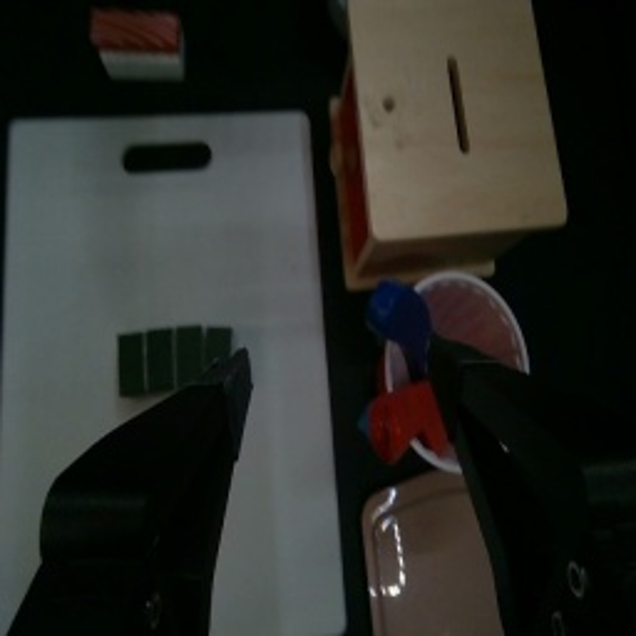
(1) I'd like to know which is nearer the camera: point (x=535, y=361) or the sushi roll at pixel (x=177, y=361). Use a full sentence.
Solution: From the camera's viewpoint, the closer of point (x=535, y=361) and the sushi roll at pixel (x=177, y=361) is the sushi roll at pixel (x=177, y=361).
(2) I'd like to know which is nearer the camera: point (x=204, y=209) or point (x=358, y=21). Use a full sentence.
Solution: From the camera's viewpoint, the closer of point (x=204, y=209) and point (x=358, y=21) is point (x=358, y=21).
(3) I'd like to know which is nearer the camera: point (x=388, y=222) or the white cutting board at pixel (x=177, y=274). Use a full sentence.
Solution: From the camera's viewpoint, the closer of point (x=388, y=222) and the white cutting board at pixel (x=177, y=274) is point (x=388, y=222).
